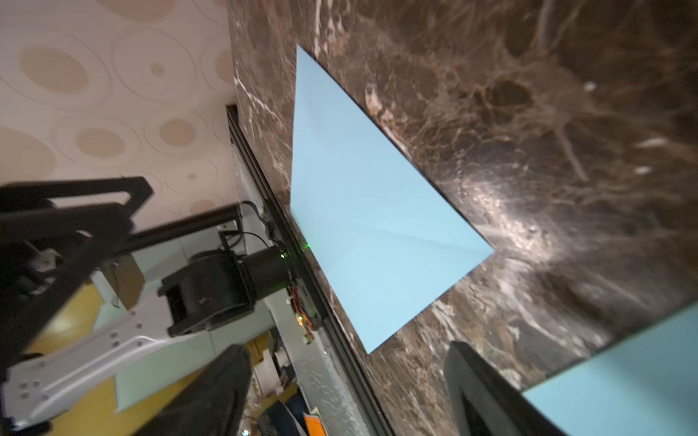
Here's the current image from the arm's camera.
1. Fingertips to the lone sheet @ (x=370, y=211): how far?
~9.5 cm
